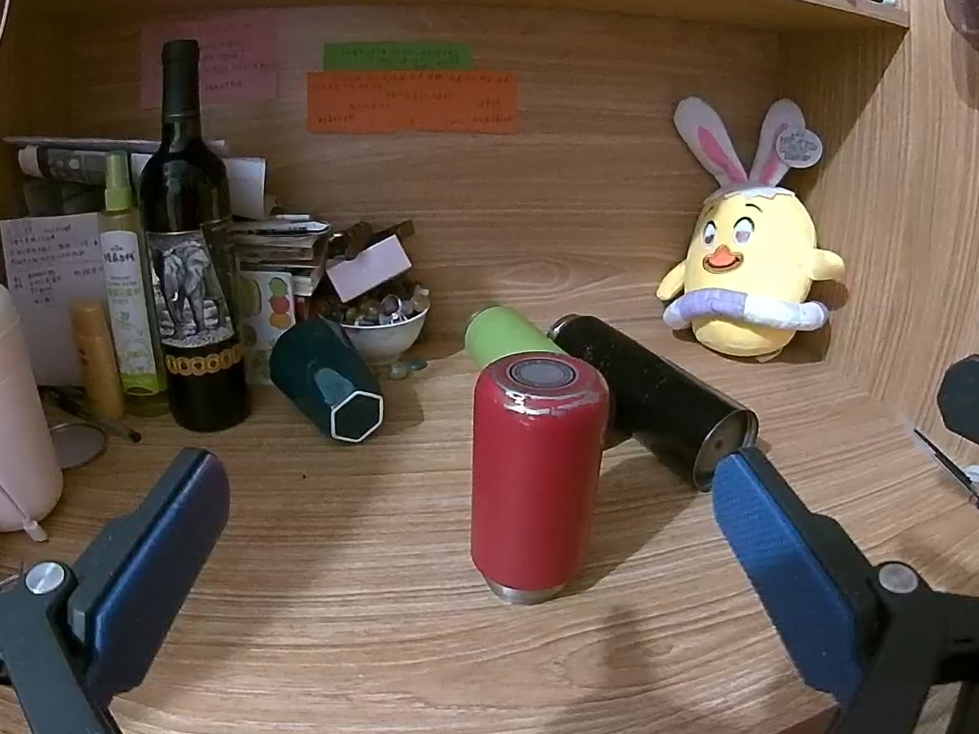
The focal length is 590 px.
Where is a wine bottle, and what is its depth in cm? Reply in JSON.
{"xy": [184, 185], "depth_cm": 37.2}
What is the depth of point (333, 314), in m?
0.521
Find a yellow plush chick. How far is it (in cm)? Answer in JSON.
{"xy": [745, 279], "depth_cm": 51.9}
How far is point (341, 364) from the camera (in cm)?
42.4
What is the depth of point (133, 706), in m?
0.185
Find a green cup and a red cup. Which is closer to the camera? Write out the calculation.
Green cup: at (321, 374), depth ~ 41.4 cm
Red cup: at (538, 408), depth ~ 23.5 cm
Comparison: 23.5 < 41.4
Closer to the camera: red cup
